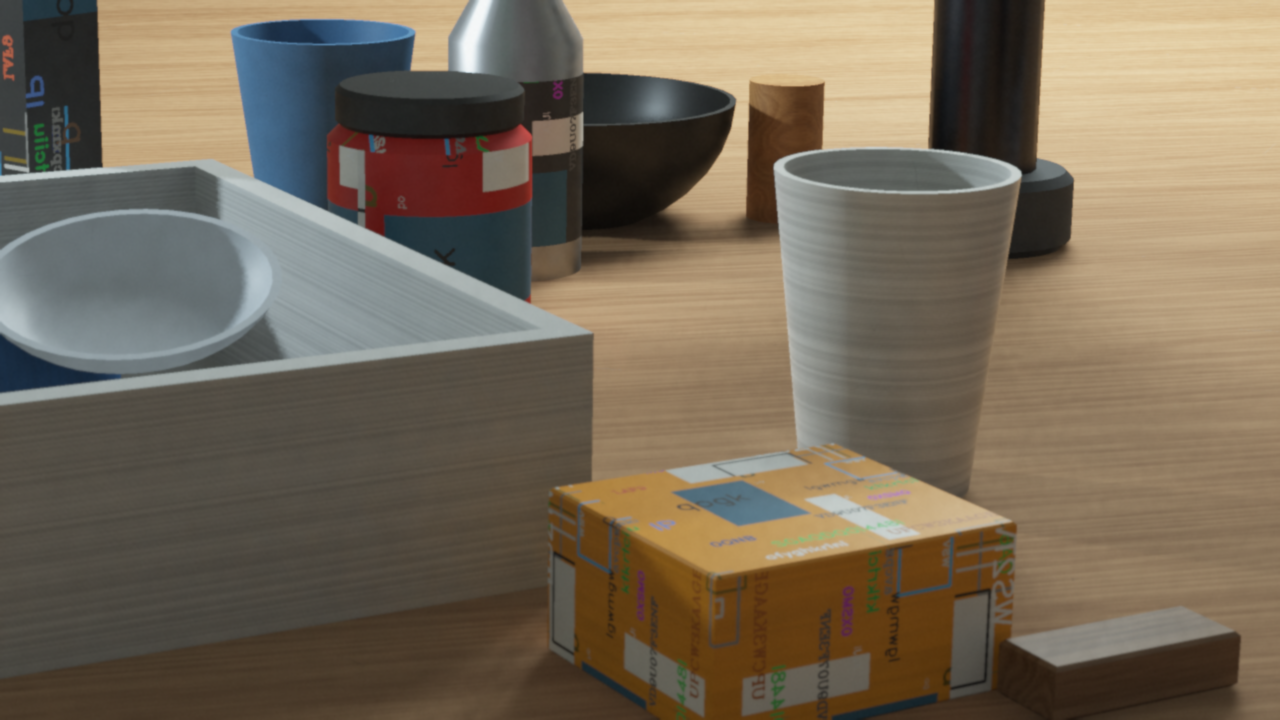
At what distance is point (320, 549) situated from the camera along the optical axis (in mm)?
787

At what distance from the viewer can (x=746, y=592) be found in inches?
27.56

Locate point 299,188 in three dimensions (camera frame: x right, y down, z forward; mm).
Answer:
(-154, -77, 1272)

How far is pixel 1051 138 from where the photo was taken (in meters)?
1.570

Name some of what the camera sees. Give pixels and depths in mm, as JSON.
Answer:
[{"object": "cylinder", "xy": [779, 133], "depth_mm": 1323}, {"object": "block", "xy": [1118, 663], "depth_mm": 734}]

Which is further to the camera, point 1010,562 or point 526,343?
point 526,343

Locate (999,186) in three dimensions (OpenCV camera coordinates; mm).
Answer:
(112, -54, 879)

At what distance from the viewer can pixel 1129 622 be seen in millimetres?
759

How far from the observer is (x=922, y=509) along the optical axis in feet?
2.462

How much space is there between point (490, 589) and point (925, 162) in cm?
22.6

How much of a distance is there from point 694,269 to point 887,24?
2.669ft

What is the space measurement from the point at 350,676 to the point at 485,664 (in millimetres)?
37

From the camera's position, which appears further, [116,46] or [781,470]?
[116,46]

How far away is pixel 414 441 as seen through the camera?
0.794m

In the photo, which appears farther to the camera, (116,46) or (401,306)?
(116,46)

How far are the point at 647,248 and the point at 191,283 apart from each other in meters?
0.406

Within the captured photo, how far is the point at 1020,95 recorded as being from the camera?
4.148 ft

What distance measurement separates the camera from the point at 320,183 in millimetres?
1270
